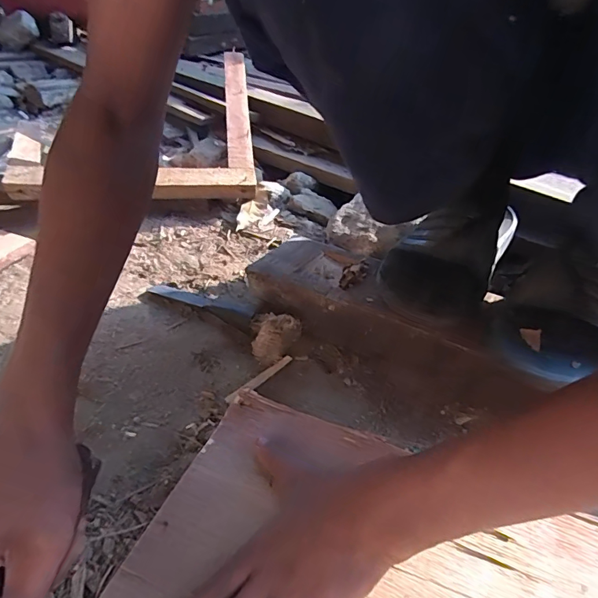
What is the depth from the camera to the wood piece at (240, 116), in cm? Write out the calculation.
Opposite edges: (230, 52), (244, 197)
Actual span across the line of sight ≈ 26.6 cm
Span in the image = √((244 - 230)² + (197 - 52)²) = 146 px
Focal length ≈ 430 px
Distance = focal length × actual span / span in the image = 430 × 26.6 / 146 = 78.3 cm
